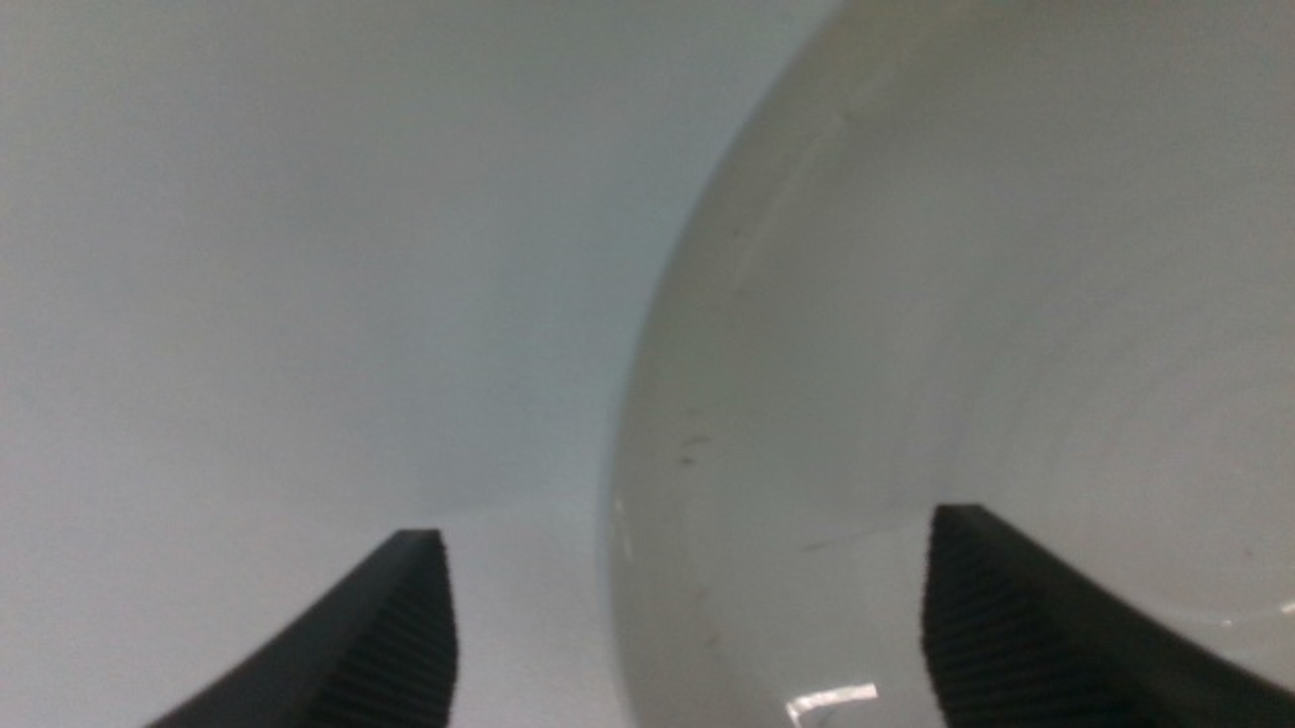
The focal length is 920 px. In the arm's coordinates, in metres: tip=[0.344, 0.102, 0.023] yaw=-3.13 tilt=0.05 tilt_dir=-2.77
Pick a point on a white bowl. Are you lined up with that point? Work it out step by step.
White bowl: at (974, 320)
Where the gripper would land: (669, 543)
Gap right in the image ≈ 0.041 m
Gap up in the image ≈ 0.032 m
Image right, in the arm's axes = (cos(yaw), sin(yaw)) = (cos(-3.13), sin(-3.13)) = (-1.000, -0.012)
Image up, in the arm's axes = (-sin(yaw), cos(yaw)) = (0.012, -1.000)
Move = gap right × image right + gap up × image up = 0.041 × (-1.000, -0.012) + 0.032 × (0.012, -1.000) = (-0.041, -0.032) m
Goal = tip + move = (0.344, 0.102) + (-0.041, -0.032) = (0.303, 0.070) m
Length of the move = √((-0.041)² + (-0.032)²) = 0.052 m
Lined up (within 0.02 m)? 0.052 ≥ 0.02, so no
